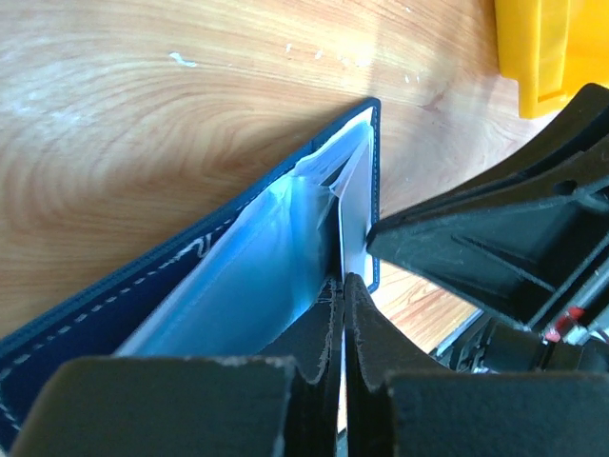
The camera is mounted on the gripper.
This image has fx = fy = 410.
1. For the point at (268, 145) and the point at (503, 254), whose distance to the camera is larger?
The point at (503, 254) is deeper.
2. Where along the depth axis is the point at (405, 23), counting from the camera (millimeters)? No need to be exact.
It's roughly 175 millimeters from the lens.
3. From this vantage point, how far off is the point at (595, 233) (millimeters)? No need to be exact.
About 148 millimeters.
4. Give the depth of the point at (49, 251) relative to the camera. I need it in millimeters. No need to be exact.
About 99 millimeters.
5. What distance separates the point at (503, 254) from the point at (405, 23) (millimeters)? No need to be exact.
Close to 109 millimeters.
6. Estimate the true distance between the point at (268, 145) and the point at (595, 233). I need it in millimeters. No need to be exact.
Best guess: 128 millimeters.
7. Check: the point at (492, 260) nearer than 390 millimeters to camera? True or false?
true
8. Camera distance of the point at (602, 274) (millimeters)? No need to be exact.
It's about 152 millimeters away.
